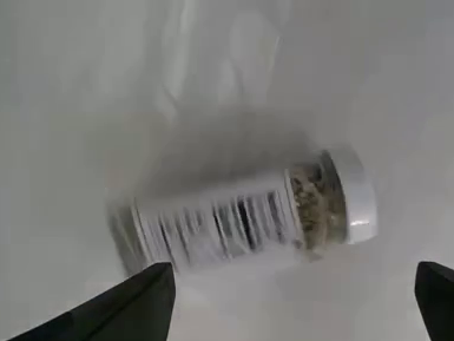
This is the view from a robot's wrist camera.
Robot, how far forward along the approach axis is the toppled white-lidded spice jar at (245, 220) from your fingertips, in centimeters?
That'd be 4.4 centimeters.
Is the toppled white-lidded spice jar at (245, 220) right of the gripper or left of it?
Left, no doubt.
